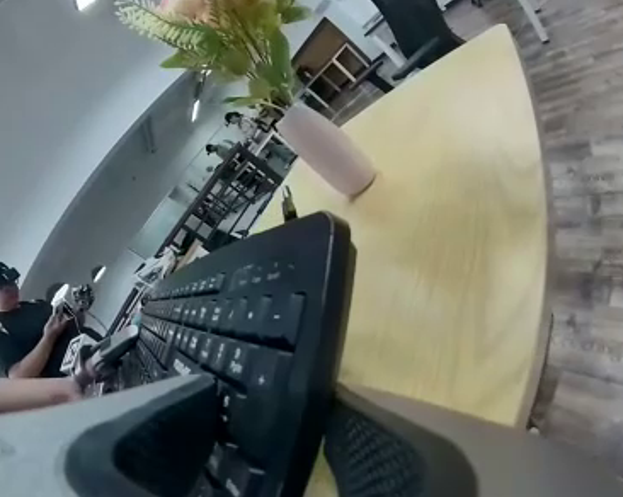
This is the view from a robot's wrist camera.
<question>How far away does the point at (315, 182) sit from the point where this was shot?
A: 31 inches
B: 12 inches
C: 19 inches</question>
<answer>C</answer>
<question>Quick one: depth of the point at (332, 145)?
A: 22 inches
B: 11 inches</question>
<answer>B</answer>
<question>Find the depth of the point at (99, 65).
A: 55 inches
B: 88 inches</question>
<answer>B</answer>
